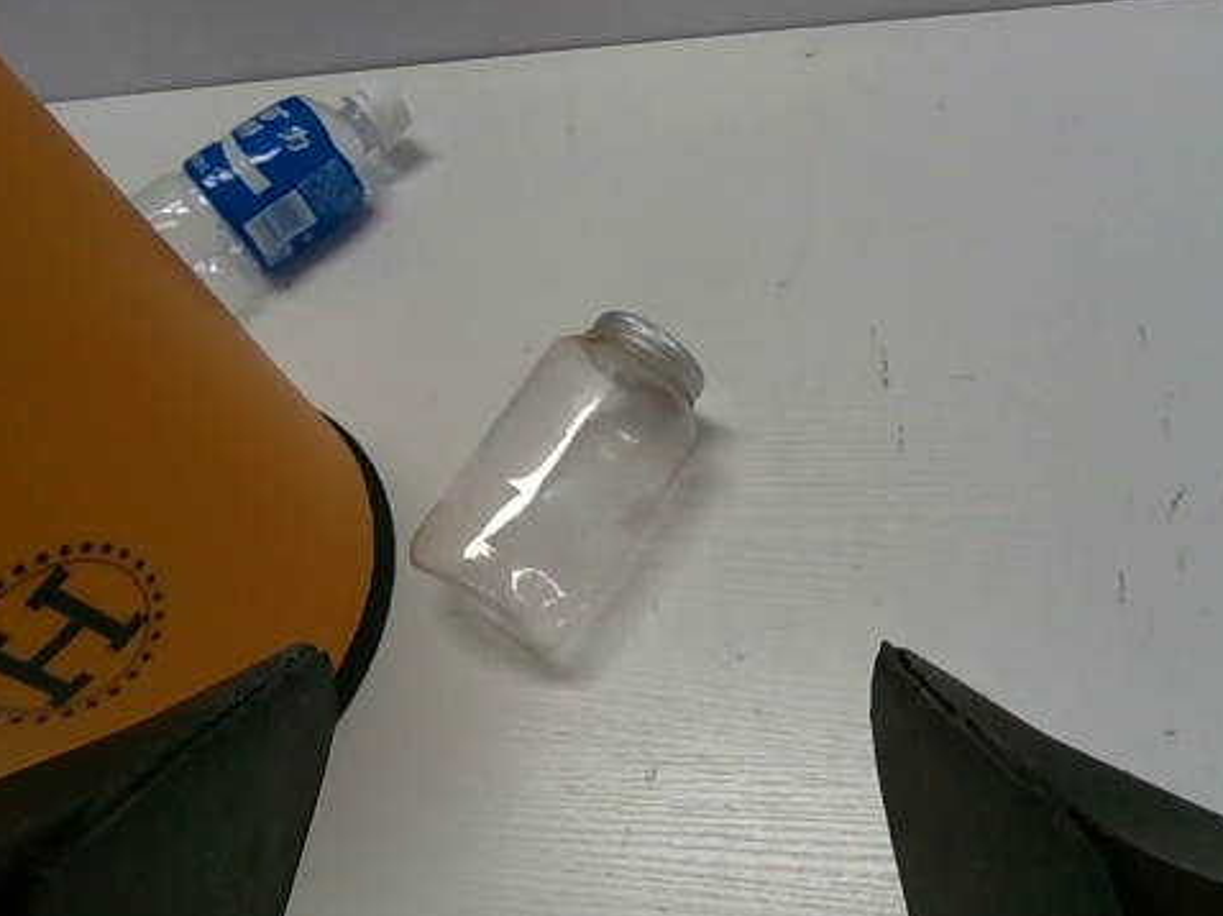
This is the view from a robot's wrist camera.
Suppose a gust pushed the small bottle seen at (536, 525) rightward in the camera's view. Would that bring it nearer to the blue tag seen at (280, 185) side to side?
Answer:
No
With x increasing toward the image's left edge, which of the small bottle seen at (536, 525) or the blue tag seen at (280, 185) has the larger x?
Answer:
The blue tag
